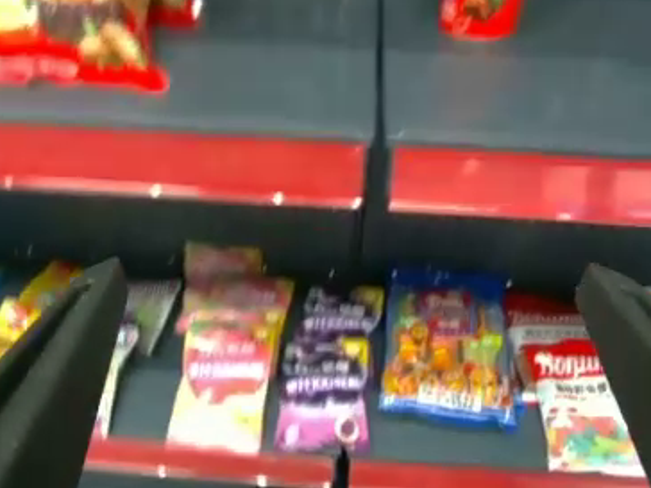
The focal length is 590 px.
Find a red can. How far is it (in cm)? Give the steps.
Position in the image: (474, 18)
Opposite edges: (442, 8), (521, 8)
Apparent size = 521 − 442 = 79 px
Physical size ≈ 6.1 cm
Distance from the camera = focal length × physical size ÷ apparent size = 590 × 6.1 ÷ 79 = 45.6 cm
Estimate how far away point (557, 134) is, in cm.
36.3
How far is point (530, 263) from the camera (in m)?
0.78
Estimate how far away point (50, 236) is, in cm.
83.6
